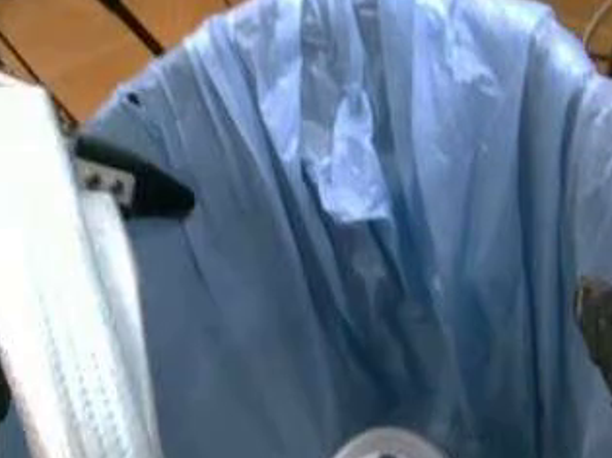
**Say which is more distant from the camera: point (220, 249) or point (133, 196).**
Point (220, 249).

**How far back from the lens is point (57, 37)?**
1766 millimetres.

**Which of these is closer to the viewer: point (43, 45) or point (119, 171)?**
Point (119, 171).

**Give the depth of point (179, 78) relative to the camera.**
258 millimetres.

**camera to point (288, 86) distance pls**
270 millimetres.

